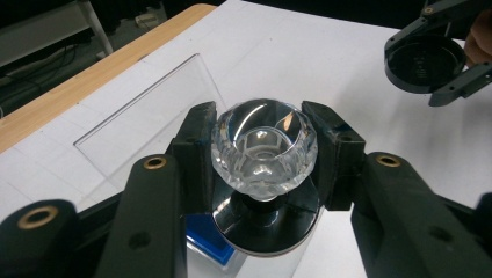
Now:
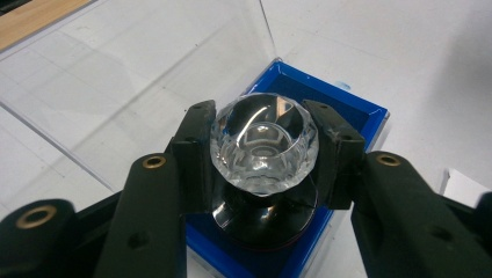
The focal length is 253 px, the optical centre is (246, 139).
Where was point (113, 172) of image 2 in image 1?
hidden
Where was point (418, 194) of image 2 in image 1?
on the gripper
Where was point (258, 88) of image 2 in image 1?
hidden
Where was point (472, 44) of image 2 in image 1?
[361, 101]
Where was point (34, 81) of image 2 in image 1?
[71, 141]
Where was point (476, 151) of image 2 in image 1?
hidden
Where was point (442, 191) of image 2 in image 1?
hidden
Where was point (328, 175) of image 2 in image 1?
on the gripper
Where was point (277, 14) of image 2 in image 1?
[236, 86]
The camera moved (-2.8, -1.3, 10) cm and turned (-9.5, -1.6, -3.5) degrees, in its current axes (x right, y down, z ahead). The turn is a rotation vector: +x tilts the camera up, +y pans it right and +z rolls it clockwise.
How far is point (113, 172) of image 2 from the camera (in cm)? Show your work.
In image 1: hidden, so can't triangulate
Depth by eye: about 15.9 cm
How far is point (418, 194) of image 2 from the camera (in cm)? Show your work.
In image 1: it moves with the camera, so can't triangulate
Depth by eye: about 6.3 cm
